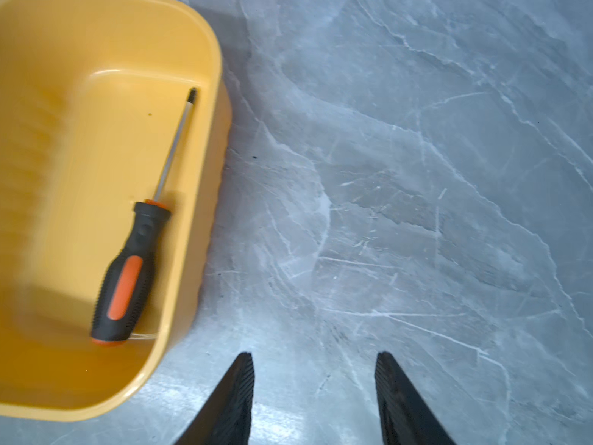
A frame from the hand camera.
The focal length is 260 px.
The end effector points straight at the yellow bin at (81, 74) after shifting 20.5 cm left and 9.5 cm up.
The axial distance from the jaws to the screwdriver at (132, 269) is 8.6 cm.
With respect to the gripper tips, the lateral displacement of the screwdriver at (132, 269) is 13.1 cm left.
